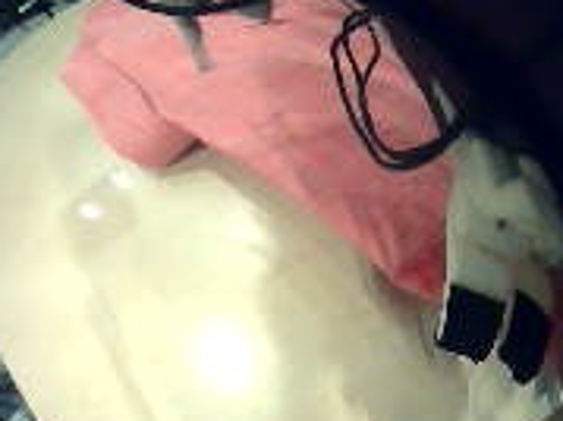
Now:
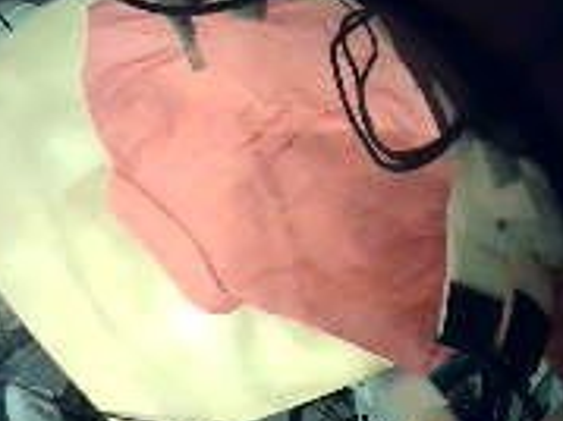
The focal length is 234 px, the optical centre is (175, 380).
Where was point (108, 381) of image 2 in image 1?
out of view
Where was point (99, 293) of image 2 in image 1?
[98, 361]
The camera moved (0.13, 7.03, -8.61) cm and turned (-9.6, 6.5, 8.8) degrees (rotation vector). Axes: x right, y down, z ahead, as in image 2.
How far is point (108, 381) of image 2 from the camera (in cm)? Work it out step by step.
Same point in image 1: out of view, so can't triangulate
Depth by eye ≈ 35.2 cm
